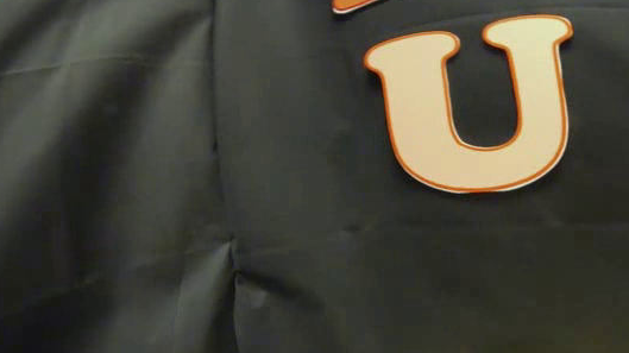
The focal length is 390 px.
From where the camera is, is the spot at pixel [224, 71] the more distant one compared to the spot at pixel [547, 51]?
A. Yes
B. No
A
Please report the distance between the lens and the spot at pixel [187, 348].
A. 56.8 cm
B. 39.6 cm
A
Please determine how far apart the spot at pixel [224, 71] and the spot at pixel [187, 348] are.
A. 30.8 cm
B. 15.3 cm
C. 7.6 cm
D. 62.1 cm
D
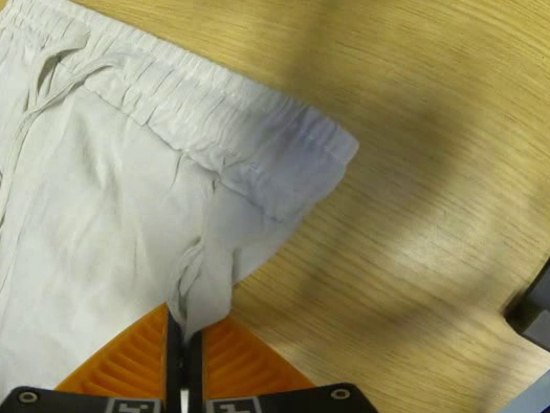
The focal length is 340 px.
From where the camera is, is the spot at pixel [238, 182] the more distant one compared to the trousers @ [71, 219]?
A. No
B. Yes
A
Please report the distance between the lens and the spot at pixel [213, 193].
A. 8.2 cm
B. 4.8 cm
C. 14.2 cm
D. 24.7 cm
C
Please determine how far apart the elastic waistband @ [187, 88] and the trousers @ [71, 219] are.
A. 33.6 cm
B. 10.4 cm
C. 60.3 cm
D. 18.7 cm
B
